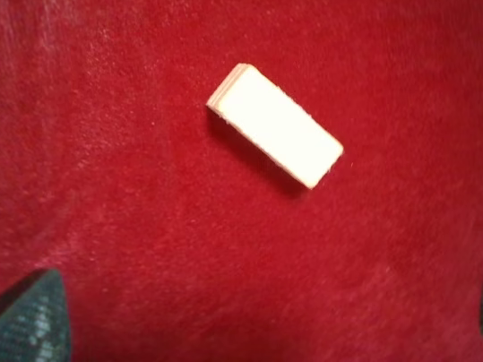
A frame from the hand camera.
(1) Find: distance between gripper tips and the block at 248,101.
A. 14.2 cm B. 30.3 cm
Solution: A. 14.2 cm
